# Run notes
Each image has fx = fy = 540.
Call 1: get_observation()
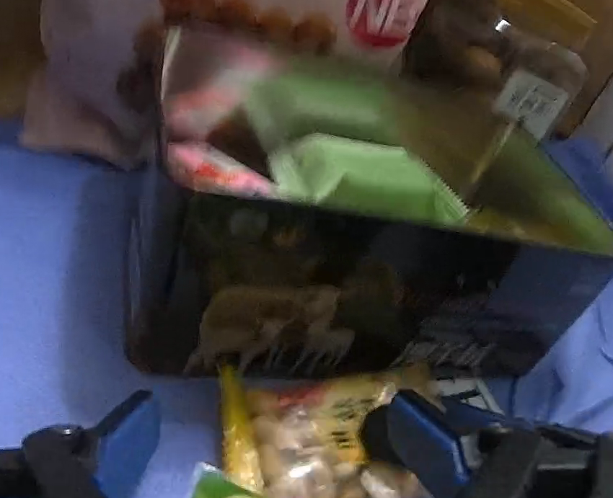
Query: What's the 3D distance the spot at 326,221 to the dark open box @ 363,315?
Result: Approx. 4.6 cm
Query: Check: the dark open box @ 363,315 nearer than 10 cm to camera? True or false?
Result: False
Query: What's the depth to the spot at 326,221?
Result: Approx. 14.9 cm
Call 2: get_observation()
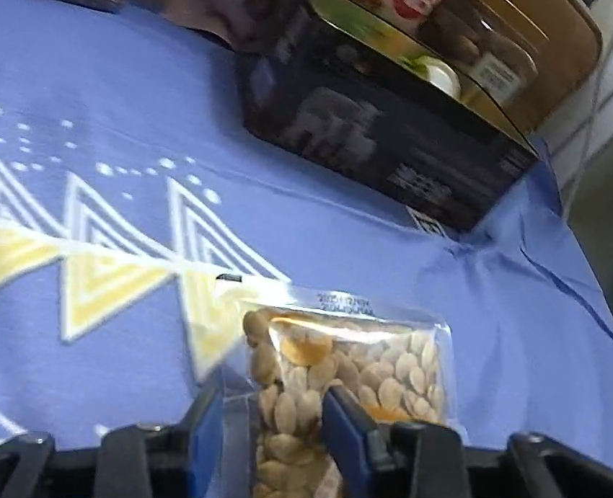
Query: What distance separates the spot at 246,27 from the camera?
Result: Approx. 39.2 cm
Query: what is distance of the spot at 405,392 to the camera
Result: Approx. 16.8 cm
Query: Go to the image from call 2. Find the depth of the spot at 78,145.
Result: Approx. 20.6 cm
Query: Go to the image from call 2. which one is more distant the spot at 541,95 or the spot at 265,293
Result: The spot at 541,95
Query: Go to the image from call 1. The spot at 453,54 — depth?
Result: Approx. 29.9 cm
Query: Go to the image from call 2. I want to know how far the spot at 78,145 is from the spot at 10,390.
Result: Approx. 11.6 cm
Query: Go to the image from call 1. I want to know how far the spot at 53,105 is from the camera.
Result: Approx. 25.3 cm
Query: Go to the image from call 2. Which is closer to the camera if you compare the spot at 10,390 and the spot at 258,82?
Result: The spot at 10,390
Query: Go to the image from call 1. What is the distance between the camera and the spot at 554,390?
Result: Approx. 23.7 cm
